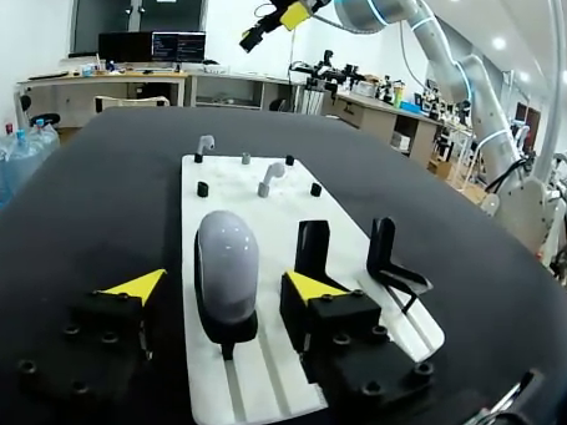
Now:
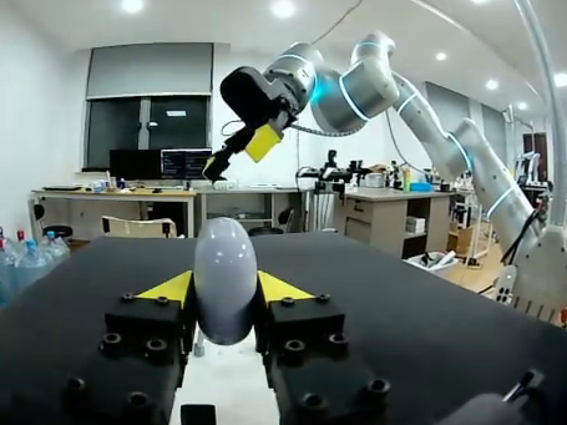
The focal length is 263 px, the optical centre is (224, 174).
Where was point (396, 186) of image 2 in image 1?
[386, 100]
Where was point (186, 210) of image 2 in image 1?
[176, 90]
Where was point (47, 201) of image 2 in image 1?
[33, 91]
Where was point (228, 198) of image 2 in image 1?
[218, 82]
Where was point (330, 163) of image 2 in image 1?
[326, 63]
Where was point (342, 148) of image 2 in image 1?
[338, 51]
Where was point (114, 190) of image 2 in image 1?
[103, 72]
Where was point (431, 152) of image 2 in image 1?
[438, 72]
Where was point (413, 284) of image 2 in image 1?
[417, 175]
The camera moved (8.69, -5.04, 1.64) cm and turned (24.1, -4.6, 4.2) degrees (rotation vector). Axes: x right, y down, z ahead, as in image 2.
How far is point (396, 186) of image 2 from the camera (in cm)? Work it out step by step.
In image 1: (386, 100)
Lens distortion: too large to triangulate
Estimated depth ≈ 233.9 cm
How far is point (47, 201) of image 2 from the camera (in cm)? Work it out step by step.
In image 1: (33, 91)
Lens distortion: too large to triangulate
Estimated depth ≈ 259.7 cm
